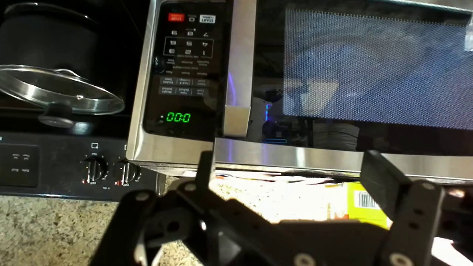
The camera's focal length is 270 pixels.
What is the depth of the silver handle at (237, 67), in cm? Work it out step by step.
Physical size ≈ 2.4 cm
Endpoints: (228, 67), (252, 69)
Size in the image = sqrt((252 - 228)^2 + (69 - 67)^2) = 24 px
Depth = focal length * physical size / size in the image = 270 * 2.4 / 24 = 27.0 cm
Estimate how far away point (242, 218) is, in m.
0.089
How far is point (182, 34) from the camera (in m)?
0.345
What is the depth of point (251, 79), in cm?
26.9
